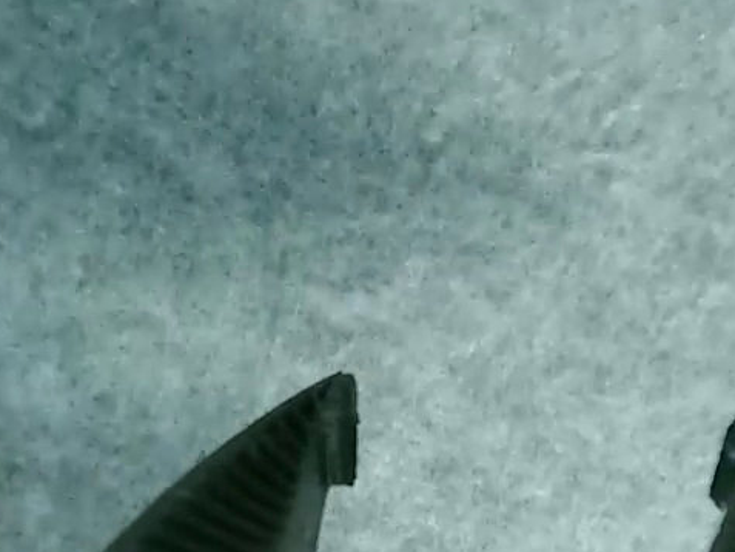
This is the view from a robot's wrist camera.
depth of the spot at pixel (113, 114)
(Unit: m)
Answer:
0.162 m
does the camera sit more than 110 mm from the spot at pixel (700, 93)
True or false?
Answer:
true
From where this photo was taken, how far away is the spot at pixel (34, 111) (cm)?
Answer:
16.2 cm
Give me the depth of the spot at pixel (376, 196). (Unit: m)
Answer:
0.164 m
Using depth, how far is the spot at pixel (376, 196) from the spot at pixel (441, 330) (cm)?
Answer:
3.6 cm
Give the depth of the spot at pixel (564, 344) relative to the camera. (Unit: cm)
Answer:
17.0 cm
